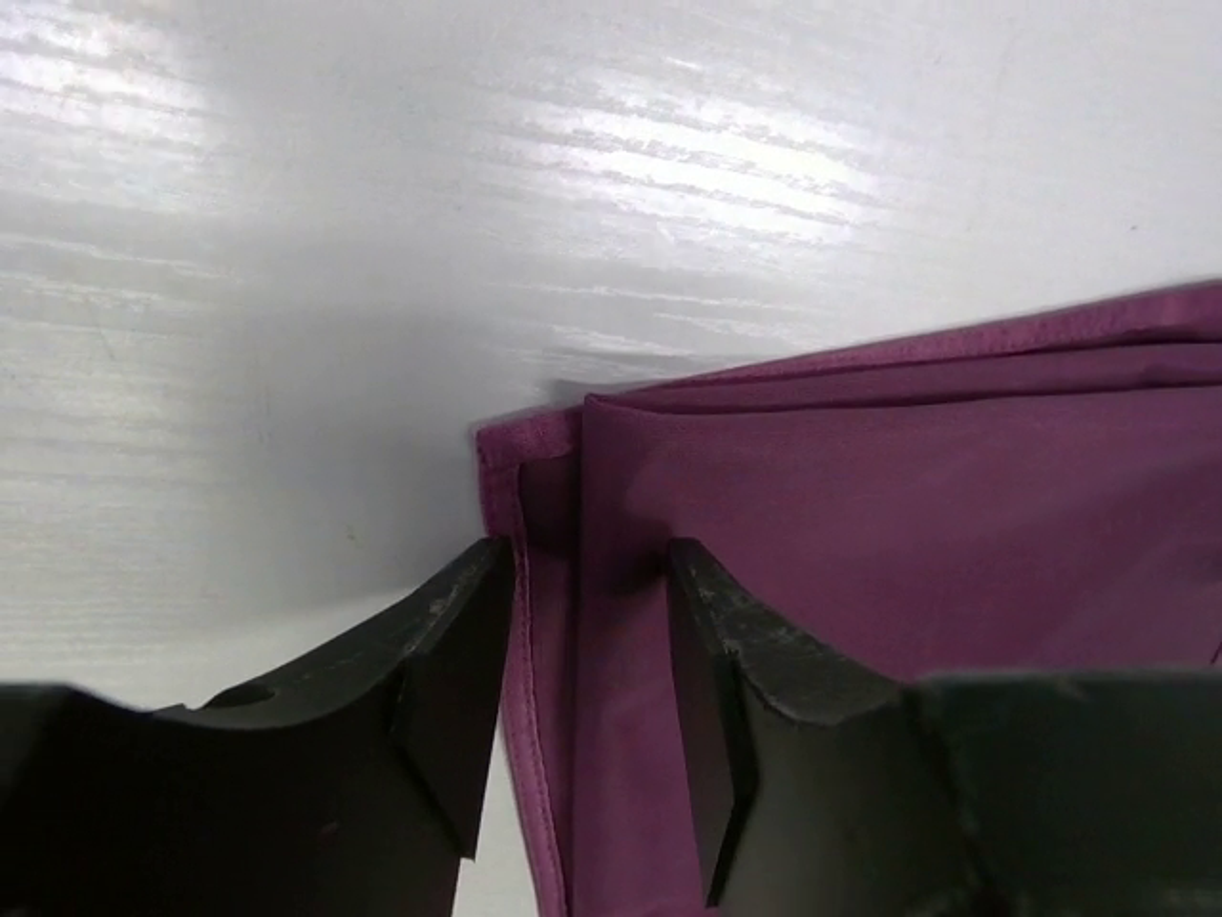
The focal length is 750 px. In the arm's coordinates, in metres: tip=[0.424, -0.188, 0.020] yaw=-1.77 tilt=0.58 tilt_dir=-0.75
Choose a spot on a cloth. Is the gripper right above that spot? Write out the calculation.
Cloth: pixel (990, 495)
Where the gripper would land: (582, 543)
Gap right in the picture ≈ 0.106 m
Gap up in the picture ≈ -0.006 m (as if seen from straight overhead; perspective puts the point's pixel above the landing spot)
Picture right, in the arm's axes = (cos(yaw), sin(yaw)) = (cos(-1.77), sin(-1.77)) = (-0.198, -0.980)
Picture up, in the arm's axes = (-sin(yaw), cos(yaw)) = (0.980, -0.198)
Move = gap right * picture right + gap up * picture up = 0.106 * (-0.198, -0.980) + (-0.006) * (0.980, -0.198) = (-0.027, -0.103) m
New position = tip + move = (0.424, -0.188) + (-0.027, -0.103) = (0.397, -0.291) m
Distance to move = sqrt((-0.027)^2 + (-0.103)^2) = 0.106 m
Lined up (within 0.02 m)? 0.106 >= 0.02, so no
